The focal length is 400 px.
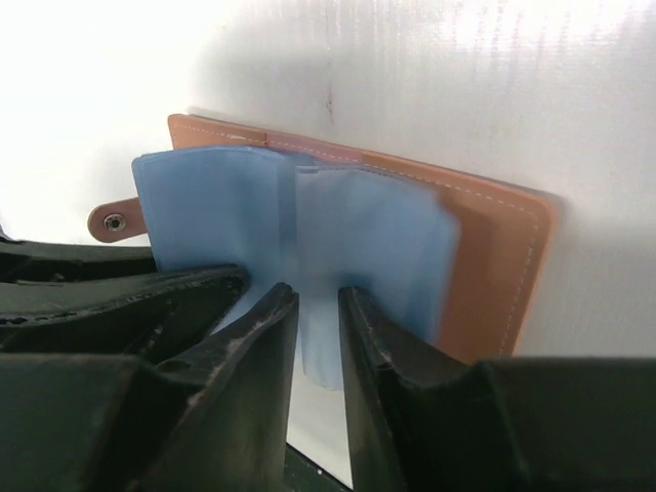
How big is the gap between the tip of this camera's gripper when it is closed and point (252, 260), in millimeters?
38

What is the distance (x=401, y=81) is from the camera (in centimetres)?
11.1

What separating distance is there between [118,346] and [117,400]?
119mm

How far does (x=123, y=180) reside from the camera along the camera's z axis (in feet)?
0.795

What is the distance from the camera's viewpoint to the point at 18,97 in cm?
30.5

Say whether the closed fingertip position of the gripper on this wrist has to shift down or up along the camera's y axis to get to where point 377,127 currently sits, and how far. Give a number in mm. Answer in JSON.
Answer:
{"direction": "up", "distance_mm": 53}

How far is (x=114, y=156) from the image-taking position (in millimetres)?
238

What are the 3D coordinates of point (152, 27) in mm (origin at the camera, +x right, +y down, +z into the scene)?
(-75, -93, 172)

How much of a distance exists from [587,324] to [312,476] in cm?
18.3

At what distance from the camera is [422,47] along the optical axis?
0.340 ft

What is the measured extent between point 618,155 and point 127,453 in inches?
4.02

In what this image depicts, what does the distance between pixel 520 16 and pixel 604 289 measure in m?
0.067

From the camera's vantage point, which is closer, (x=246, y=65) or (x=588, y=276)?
(x=588, y=276)

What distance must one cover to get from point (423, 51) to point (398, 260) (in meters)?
0.059

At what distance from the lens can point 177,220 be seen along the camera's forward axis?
163 mm

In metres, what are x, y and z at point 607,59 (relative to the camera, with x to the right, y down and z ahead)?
(0.058, -0.037, 0.081)

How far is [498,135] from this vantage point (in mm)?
100

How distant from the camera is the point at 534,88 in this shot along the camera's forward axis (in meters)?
0.091

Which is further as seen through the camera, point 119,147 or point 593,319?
point 119,147

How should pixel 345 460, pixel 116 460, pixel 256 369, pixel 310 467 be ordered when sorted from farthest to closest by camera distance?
pixel 310 467 > pixel 345 460 > pixel 256 369 > pixel 116 460

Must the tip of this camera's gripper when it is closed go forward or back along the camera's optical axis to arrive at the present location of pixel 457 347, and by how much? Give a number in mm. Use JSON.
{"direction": "back", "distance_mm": 20}

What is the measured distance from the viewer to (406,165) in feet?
0.385

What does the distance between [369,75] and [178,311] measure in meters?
0.107

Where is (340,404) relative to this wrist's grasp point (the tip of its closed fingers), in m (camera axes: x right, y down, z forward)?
(0.009, 0.055, 0.033)

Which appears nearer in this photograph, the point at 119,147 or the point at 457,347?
the point at 457,347

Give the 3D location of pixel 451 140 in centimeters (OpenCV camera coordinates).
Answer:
(3.4, -2.7, 10.8)

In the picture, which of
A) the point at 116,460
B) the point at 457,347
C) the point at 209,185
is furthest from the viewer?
the point at 209,185
